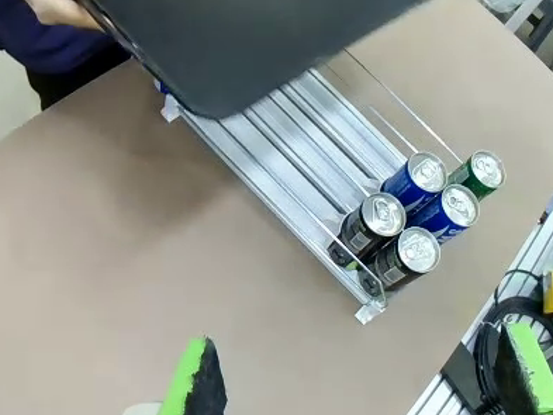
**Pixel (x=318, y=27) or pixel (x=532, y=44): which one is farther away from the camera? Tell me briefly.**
Given pixel (x=318, y=27) and pixel (x=532, y=44), the farther one from the lens is pixel (x=532, y=44).

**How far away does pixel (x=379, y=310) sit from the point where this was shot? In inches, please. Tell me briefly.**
Pixel (x=379, y=310) is at a depth of 24.1 inches.

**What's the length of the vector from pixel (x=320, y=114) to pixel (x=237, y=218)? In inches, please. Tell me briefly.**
From pixel (x=320, y=114) to pixel (x=237, y=218) it is 8.0 inches.

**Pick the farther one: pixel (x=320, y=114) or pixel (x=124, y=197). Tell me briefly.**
Of pixel (x=320, y=114) and pixel (x=124, y=197), the one with the larger depth is pixel (x=320, y=114).

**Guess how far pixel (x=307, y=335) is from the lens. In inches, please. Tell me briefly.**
From the viewpoint of this photo, pixel (x=307, y=335) is 23.3 inches away.

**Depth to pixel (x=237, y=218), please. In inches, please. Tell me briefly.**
In camera coordinates, pixel (x=237, y=218) has a depth of 24.8 inches.

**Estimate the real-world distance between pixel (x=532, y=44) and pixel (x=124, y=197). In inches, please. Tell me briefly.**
The actual distance between pixel (x=532, y=44) and pixel (x=124, y=197) is close to 95.5 inches.

